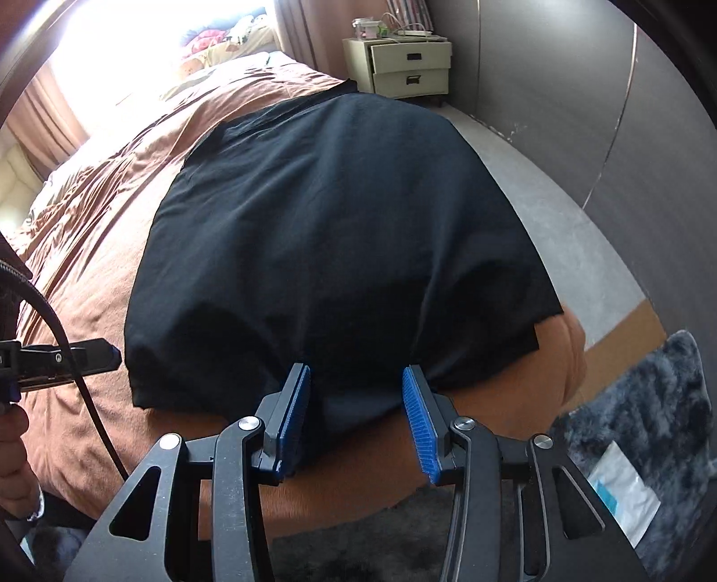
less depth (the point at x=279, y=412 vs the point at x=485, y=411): the point at x=279, y=412
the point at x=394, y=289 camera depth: 5.0 in
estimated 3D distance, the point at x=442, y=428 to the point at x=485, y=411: 2.4 in
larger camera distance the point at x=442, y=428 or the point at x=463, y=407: the point at x=463, y=407
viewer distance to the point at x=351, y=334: 5.0 in
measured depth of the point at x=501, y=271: 4.9 in
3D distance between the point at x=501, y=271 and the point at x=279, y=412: 4.5 in
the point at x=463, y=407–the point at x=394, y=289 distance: 2.6 in
